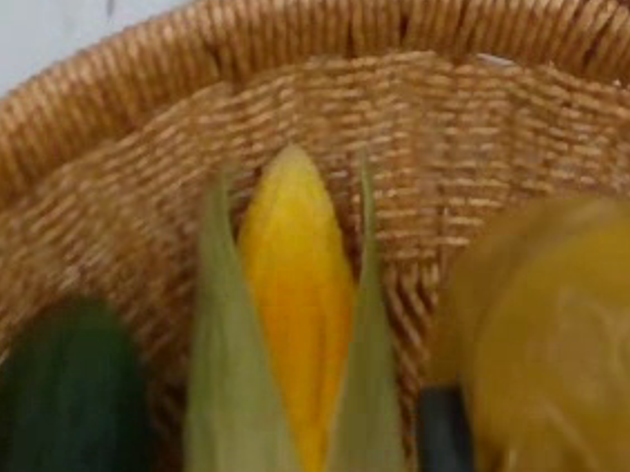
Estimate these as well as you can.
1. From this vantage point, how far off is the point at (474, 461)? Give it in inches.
6.7 in
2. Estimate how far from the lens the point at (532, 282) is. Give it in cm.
17.8 cm
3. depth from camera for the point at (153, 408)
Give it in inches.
11.9 in
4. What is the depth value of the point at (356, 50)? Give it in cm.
28.8 cm
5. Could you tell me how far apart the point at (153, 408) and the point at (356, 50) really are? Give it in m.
0.091 m
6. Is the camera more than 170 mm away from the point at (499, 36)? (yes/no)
yes
